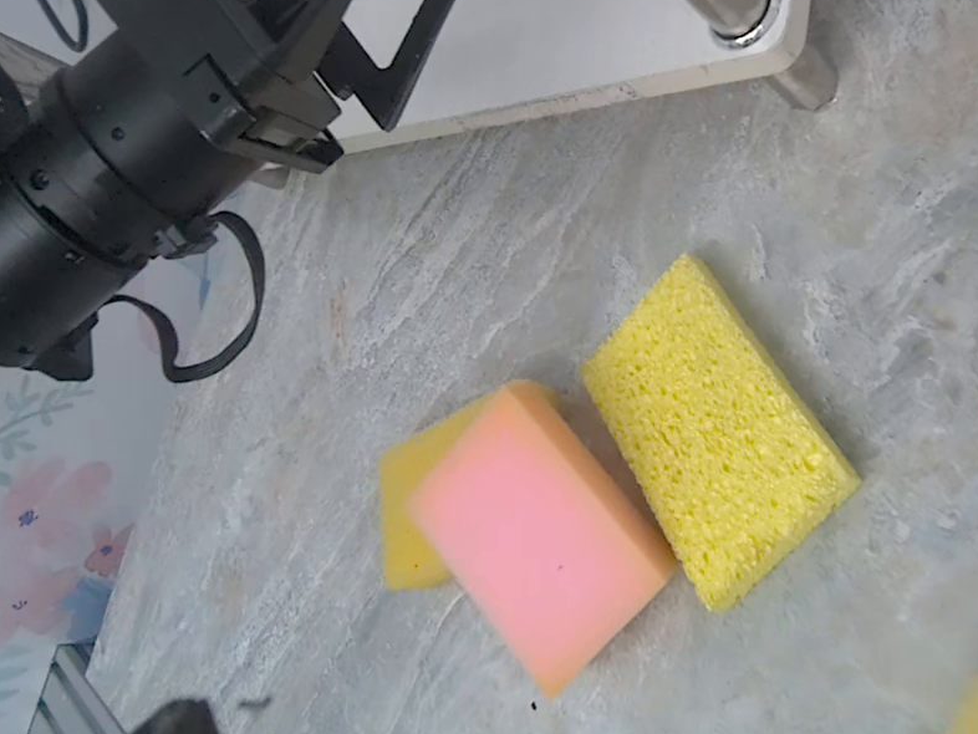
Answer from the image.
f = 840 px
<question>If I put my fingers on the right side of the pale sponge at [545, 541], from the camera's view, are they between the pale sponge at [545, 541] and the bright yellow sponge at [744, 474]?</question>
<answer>yes</answer>
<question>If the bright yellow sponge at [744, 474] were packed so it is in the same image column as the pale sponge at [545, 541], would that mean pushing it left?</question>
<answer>yes</answer>
